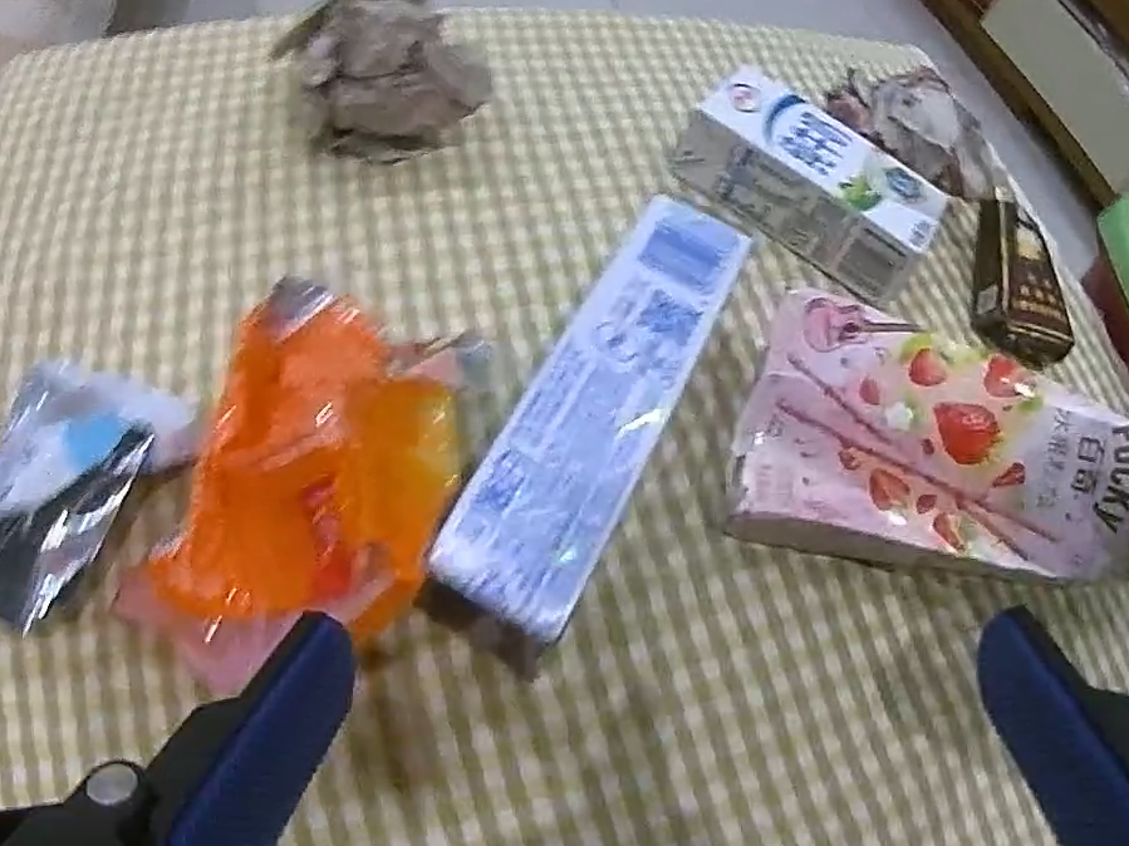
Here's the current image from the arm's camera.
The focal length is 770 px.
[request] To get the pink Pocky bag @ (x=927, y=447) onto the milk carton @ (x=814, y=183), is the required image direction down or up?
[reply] up
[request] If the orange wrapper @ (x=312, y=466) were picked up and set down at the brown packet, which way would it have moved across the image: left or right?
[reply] right
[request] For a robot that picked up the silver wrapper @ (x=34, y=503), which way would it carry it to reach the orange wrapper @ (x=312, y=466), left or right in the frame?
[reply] right
